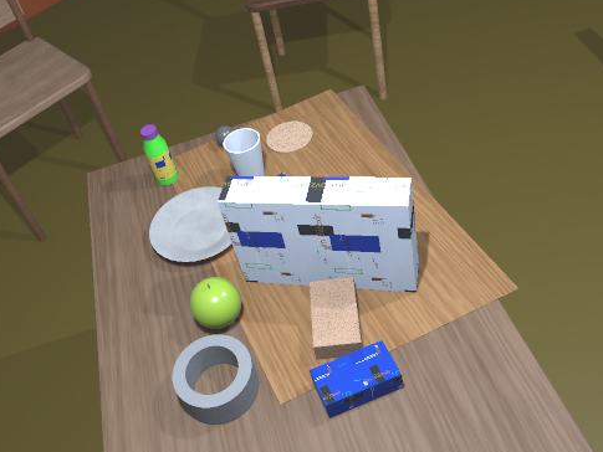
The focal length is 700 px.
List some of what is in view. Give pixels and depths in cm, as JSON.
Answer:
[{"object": "cup", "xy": [246, 159], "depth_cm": 121.7}, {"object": "bottle", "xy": [158, 155], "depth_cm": 125.9}, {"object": "plate", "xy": [190, 226], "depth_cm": 122.2}, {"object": "box", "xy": [335, 318], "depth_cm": 101.1}]

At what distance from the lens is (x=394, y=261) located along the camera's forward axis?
3.324 feet

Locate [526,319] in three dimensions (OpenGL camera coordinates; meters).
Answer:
(0.558, -0.232, -1.829)

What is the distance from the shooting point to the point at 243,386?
944 millimetres

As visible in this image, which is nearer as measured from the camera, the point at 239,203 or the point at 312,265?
the point at 239,203

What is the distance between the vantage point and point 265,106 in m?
2.604

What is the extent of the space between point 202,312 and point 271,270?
0.130 metres

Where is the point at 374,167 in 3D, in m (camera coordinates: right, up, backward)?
(0.129, 0.105, -1.252)

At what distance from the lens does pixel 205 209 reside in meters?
1.245

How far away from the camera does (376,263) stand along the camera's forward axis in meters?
1.025

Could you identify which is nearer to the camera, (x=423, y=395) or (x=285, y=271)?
(x=423, y=395)

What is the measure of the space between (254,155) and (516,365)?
0.540 metres

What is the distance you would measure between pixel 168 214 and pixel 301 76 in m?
1.576

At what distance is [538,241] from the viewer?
1.984 metres

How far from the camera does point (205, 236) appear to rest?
1200 millimetres

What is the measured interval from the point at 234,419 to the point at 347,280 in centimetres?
25.9

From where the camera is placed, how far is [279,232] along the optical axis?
1.013 metres

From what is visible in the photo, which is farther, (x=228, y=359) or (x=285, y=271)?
(x=285, y=271)
